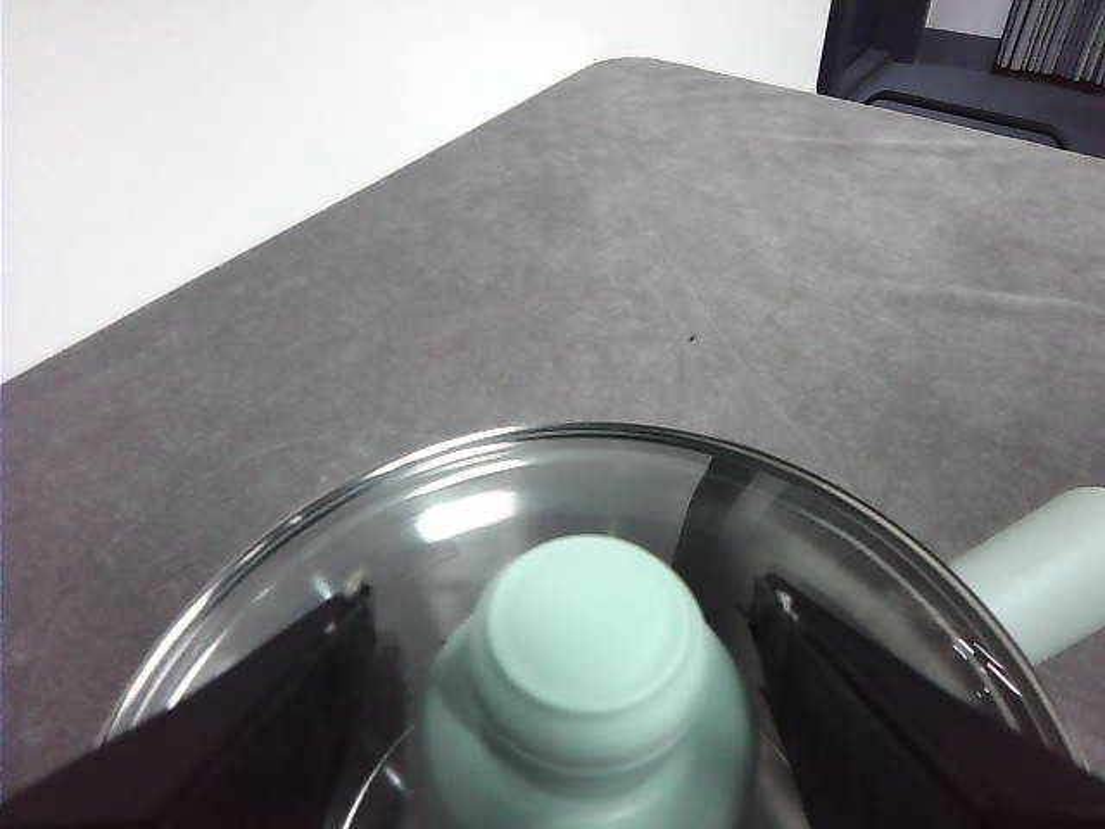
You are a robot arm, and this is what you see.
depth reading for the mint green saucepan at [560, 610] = 0.101 meters
